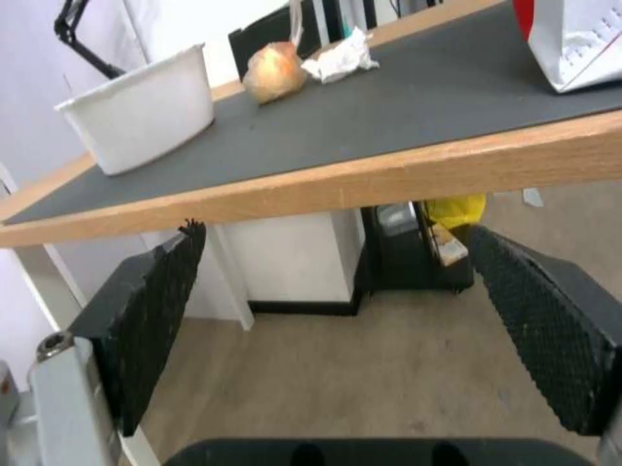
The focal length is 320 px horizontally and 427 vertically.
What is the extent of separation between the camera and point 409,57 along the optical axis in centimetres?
41.8

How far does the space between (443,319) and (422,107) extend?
992 mm

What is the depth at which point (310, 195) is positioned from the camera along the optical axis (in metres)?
0.25

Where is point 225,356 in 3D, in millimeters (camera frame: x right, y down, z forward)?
(-377, 400, 1363)

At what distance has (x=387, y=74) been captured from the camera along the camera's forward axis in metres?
0.39

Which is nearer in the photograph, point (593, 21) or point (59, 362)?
point (59, 362)

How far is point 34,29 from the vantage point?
1068 millimetres

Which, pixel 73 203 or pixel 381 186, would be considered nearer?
pixel 381 186

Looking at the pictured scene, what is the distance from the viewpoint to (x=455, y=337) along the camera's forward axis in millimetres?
1070

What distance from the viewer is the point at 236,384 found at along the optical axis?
4.093ft

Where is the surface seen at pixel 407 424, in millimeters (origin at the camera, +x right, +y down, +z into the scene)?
(282, 427, 934)

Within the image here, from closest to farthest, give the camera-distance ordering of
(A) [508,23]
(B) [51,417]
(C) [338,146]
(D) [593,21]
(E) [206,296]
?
1. (B) [51,417]
2. (D) [593,21]
3. (C) [338,146]
4. (A) [508,23]
5. (E) [206,296]

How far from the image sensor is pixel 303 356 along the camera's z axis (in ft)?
4.02

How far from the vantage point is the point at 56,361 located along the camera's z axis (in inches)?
2.74

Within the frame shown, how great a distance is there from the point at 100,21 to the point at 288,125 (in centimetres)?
109.8

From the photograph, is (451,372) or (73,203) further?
(451,372)

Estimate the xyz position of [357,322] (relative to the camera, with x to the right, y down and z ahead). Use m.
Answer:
(0.177, 0.268, 1.256)

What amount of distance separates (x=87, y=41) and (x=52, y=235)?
0.92 metres

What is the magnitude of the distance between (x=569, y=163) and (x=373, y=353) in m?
1.03

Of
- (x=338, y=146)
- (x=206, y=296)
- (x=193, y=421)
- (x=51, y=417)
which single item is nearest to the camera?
(x=51, y=417)

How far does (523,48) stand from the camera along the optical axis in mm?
291

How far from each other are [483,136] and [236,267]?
1.35m

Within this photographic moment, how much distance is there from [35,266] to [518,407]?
123.1 centimetres
